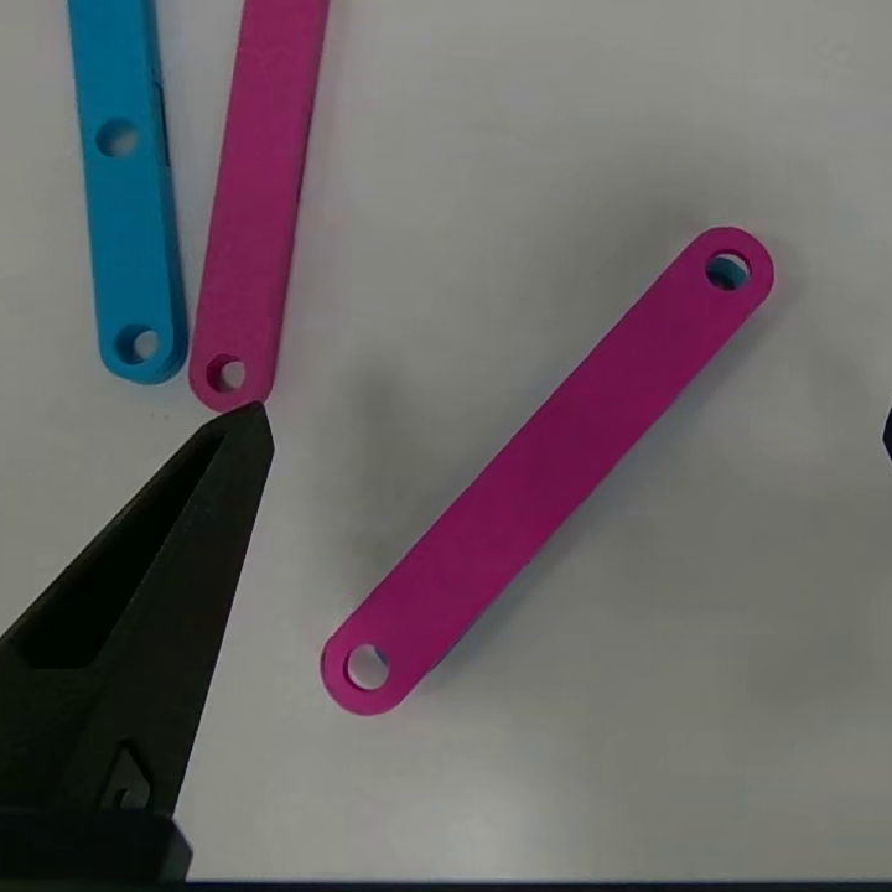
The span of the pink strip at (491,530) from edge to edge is 1.9 centimeters.
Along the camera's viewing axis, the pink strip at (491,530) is 16.6 centimeters out.
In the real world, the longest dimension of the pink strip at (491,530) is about 13.0 centimeters.
